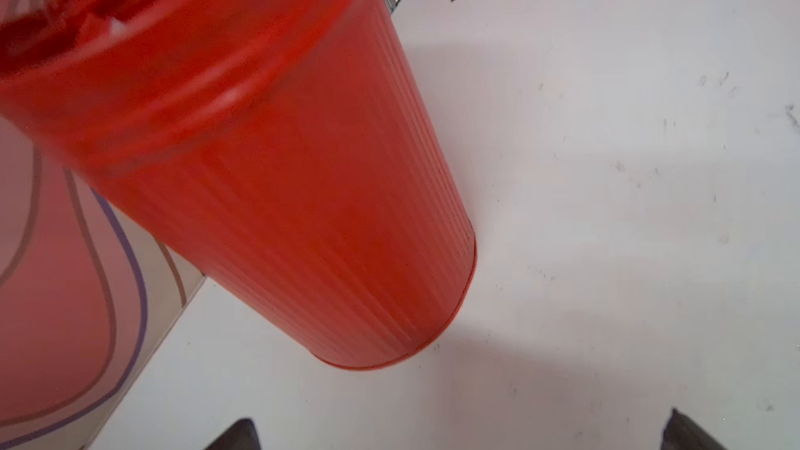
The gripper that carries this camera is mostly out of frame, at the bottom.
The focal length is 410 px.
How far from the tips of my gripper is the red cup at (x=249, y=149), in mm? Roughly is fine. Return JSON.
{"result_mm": 80}
